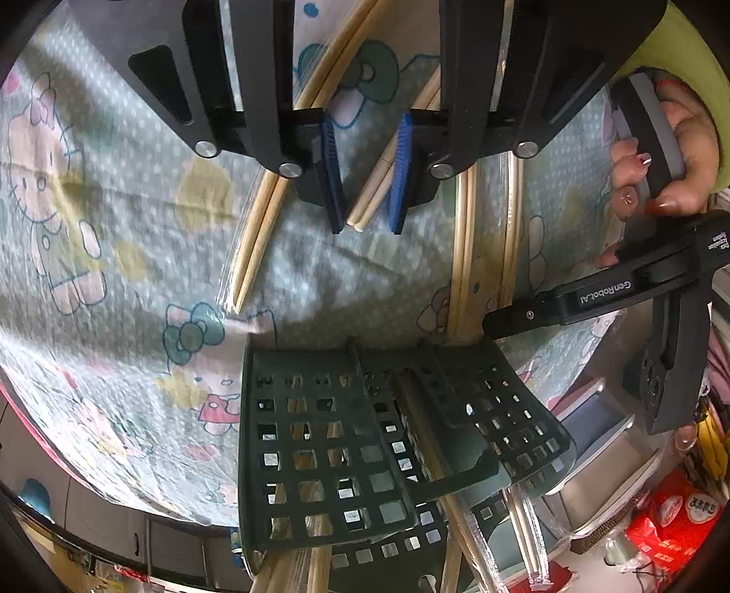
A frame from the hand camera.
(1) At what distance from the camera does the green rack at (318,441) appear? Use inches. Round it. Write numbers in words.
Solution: four inches
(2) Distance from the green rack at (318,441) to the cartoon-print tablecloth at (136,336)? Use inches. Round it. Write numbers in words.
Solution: five inches
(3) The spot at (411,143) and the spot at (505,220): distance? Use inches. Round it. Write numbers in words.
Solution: four inches
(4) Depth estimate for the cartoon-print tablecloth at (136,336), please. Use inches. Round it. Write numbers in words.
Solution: five inches
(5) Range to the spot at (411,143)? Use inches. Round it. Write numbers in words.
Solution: three inches
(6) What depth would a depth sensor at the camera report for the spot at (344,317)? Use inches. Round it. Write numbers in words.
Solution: six inches
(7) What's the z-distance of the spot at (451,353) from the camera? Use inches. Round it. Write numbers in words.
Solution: seven inches
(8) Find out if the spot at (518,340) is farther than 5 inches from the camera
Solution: yes
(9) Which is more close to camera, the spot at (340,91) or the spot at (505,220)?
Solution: the spot at (340,91)
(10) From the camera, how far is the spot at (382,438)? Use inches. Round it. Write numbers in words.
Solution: four inches
